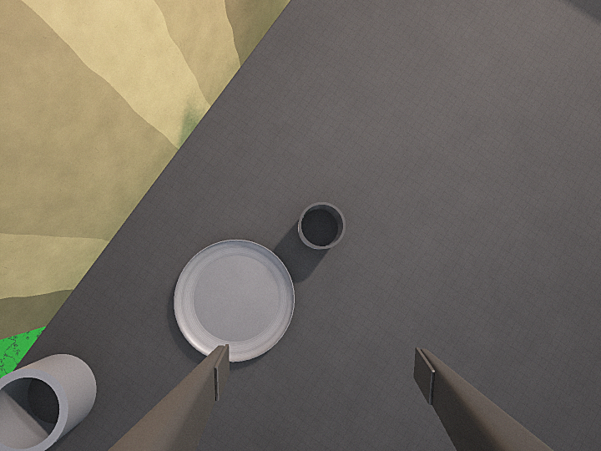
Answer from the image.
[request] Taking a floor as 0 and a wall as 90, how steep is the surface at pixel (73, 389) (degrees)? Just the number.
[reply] 90
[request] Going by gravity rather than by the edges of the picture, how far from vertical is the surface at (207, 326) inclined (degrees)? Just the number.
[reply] 88
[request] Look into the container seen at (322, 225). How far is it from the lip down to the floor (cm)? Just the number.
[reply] 3.7
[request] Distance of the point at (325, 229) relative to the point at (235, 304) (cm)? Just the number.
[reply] 16.0
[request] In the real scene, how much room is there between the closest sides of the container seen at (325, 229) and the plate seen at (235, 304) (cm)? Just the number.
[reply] 3.9
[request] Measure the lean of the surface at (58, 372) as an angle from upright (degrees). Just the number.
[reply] 0
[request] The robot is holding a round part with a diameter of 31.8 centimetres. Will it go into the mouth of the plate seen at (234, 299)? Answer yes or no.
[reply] no
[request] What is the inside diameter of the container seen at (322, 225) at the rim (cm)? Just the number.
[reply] 5.3
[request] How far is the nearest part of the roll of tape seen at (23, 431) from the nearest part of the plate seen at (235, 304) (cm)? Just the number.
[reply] 12.7
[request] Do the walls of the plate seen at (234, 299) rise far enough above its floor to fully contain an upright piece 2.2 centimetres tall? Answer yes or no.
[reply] no
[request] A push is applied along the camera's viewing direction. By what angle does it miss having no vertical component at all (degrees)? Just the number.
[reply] 84
